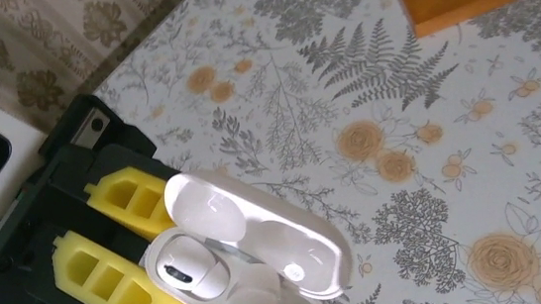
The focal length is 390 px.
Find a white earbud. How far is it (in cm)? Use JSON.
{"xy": [188, 265], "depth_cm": 11.2}
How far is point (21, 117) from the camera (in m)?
0.596
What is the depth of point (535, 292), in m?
0.254
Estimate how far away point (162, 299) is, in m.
0.128
